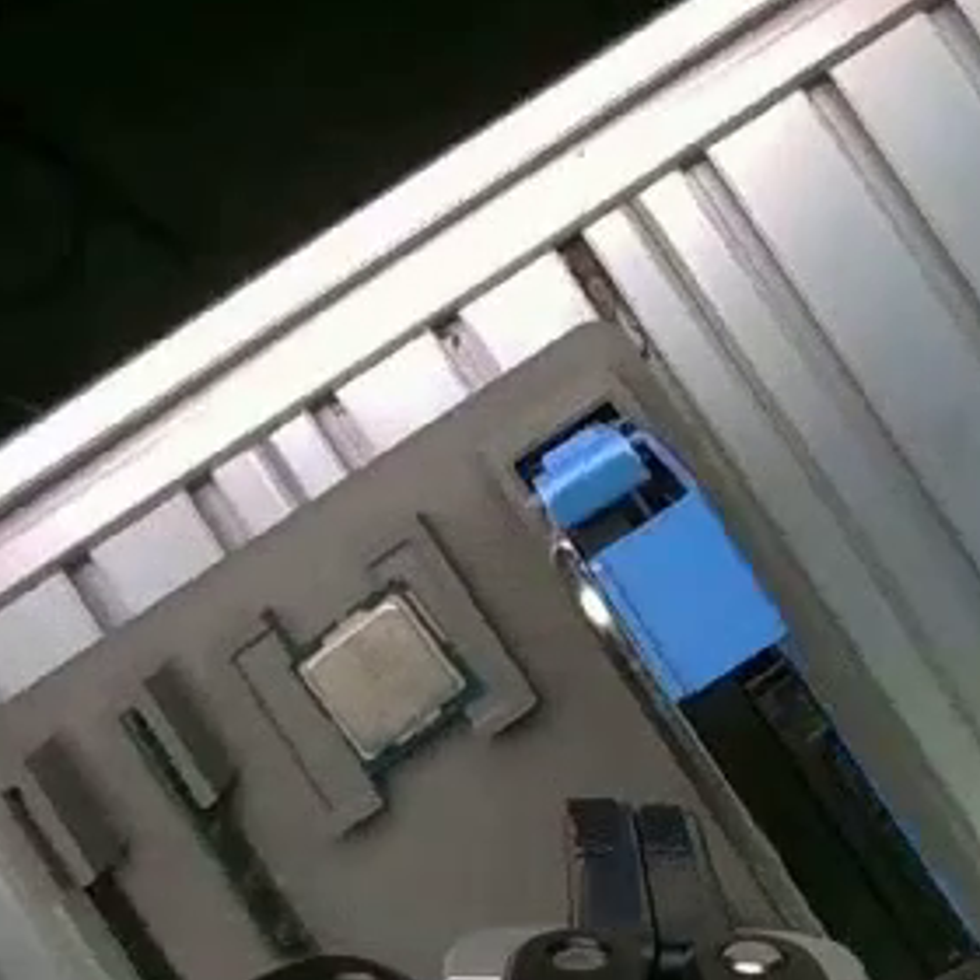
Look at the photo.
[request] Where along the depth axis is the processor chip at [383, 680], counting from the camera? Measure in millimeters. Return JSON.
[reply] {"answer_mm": 354}
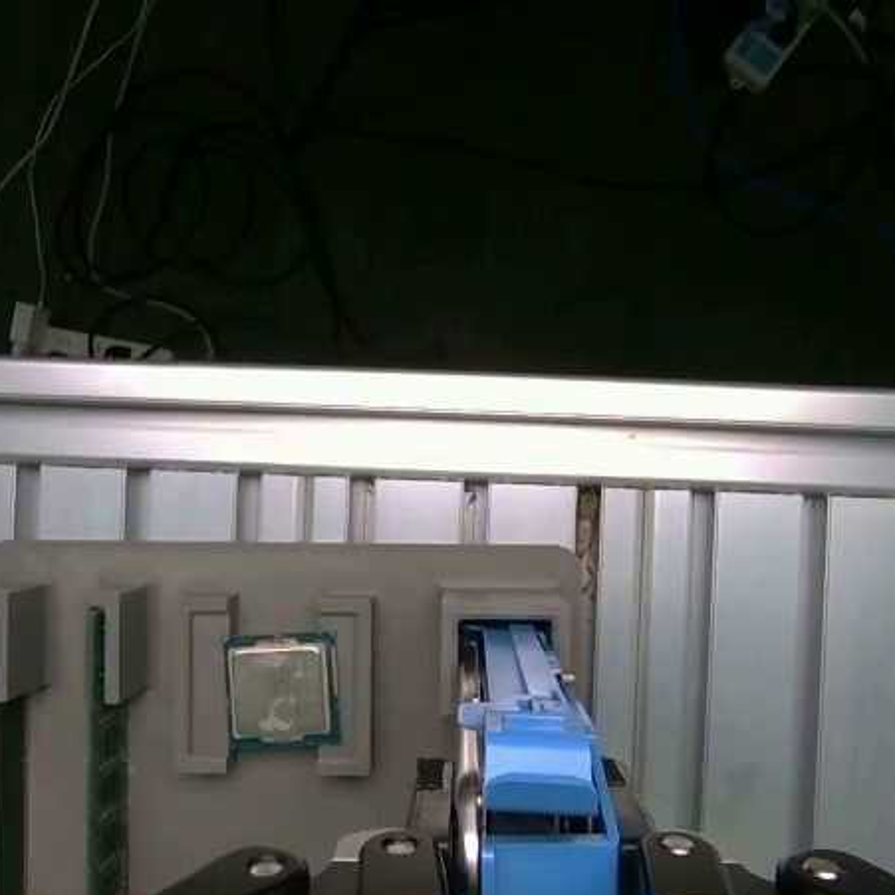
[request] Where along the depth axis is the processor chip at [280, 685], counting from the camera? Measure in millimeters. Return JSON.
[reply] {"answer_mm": 257}
